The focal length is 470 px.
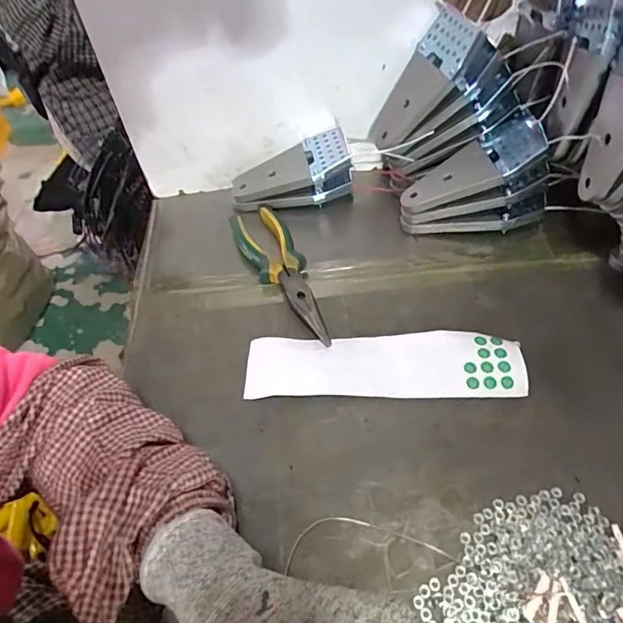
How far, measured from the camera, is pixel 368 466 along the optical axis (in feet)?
1.113

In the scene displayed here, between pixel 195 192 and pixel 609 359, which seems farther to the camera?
pixel 195 192

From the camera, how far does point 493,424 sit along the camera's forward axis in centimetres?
34.9

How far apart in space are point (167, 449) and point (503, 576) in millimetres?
216

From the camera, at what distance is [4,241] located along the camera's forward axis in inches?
51.90

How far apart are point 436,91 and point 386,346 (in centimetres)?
24.4

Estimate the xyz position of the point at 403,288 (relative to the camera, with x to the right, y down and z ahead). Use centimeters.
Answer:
(8.8, -2.2, 44.4)

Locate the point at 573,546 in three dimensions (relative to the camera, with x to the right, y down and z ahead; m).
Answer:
(0.163, 0.146, 0.290)

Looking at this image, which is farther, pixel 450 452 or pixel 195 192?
pixel 195 192

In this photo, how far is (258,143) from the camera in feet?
1.813

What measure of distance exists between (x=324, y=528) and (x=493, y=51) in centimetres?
42.6

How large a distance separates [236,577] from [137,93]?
1.518 feet

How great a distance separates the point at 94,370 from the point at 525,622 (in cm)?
31.4

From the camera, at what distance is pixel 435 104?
1.457ft

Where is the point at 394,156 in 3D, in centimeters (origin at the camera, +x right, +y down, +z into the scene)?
(8.7, -16.3, 49.0)

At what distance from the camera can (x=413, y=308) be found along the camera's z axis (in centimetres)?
42.6

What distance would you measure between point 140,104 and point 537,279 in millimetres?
439

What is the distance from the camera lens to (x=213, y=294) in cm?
45.6

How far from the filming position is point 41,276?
1536 millimetres

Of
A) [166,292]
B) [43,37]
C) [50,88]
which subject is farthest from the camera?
[50,88]

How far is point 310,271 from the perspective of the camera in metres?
0.470

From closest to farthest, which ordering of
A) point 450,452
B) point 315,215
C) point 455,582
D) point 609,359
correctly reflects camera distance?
point 455,582 < point 450,452 < point 609,359 < point 315,215
